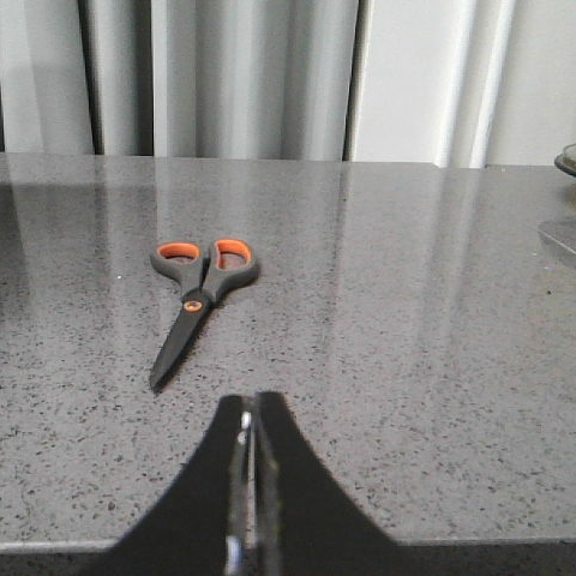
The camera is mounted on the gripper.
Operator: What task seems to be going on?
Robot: Possibly reaching for the scissors
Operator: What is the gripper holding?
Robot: Nothing
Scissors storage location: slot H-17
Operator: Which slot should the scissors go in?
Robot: H-17
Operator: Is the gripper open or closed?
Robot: Closed, or nearly so
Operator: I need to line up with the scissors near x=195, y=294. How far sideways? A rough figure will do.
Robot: 34 mm to the left.
